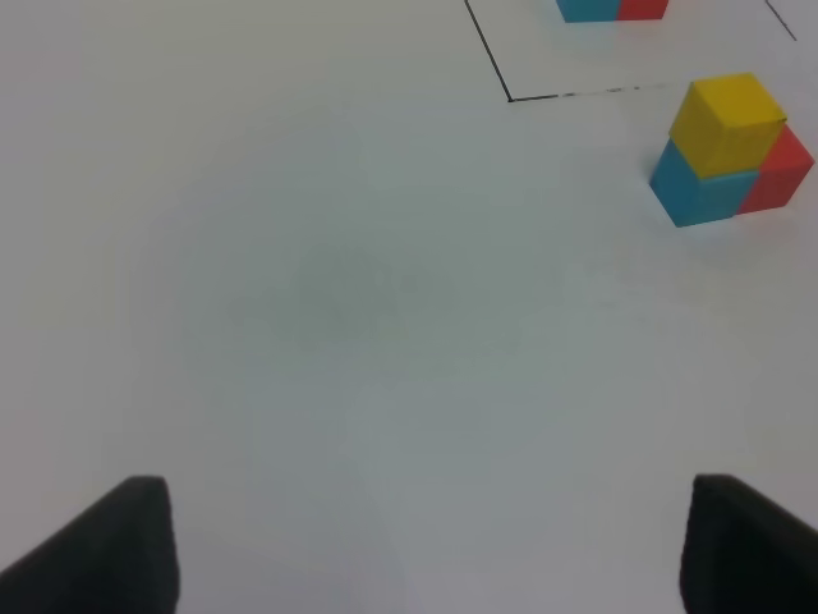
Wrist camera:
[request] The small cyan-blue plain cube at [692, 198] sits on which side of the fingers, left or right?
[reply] Right.
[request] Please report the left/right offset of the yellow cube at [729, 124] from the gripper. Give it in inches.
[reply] 6.4in right.
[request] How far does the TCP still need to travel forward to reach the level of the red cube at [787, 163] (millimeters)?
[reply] 346mm.
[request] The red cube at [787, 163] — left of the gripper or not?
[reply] No.
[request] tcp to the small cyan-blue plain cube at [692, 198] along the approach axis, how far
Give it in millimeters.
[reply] 338mm.
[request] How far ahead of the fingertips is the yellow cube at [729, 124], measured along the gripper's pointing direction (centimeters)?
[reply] 31.2cm.
